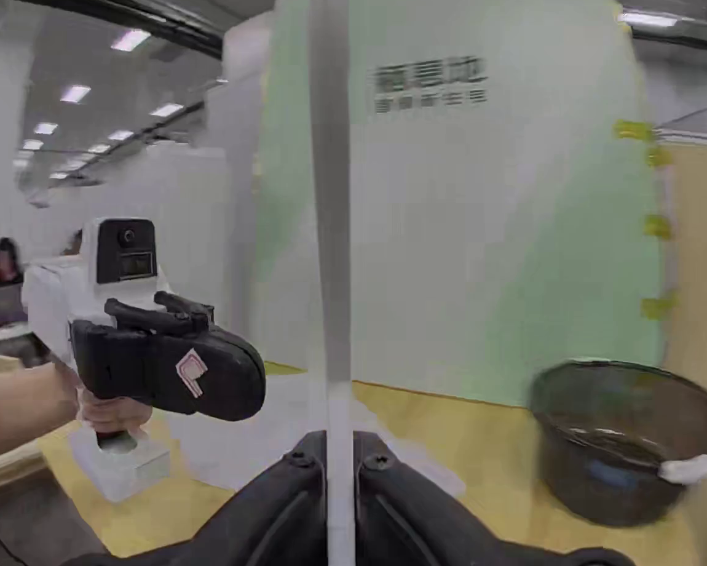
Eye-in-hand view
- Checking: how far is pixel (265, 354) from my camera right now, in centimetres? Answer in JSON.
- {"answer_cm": 108.1}
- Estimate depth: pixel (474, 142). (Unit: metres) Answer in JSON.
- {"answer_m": 0.789}
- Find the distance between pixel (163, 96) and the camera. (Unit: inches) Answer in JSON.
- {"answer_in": 195.9}
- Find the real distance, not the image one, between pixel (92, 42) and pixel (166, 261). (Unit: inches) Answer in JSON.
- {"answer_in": 195.2}
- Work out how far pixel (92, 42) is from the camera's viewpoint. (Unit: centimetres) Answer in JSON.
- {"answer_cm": 311.1}
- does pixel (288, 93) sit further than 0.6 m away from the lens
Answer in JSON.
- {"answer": true}
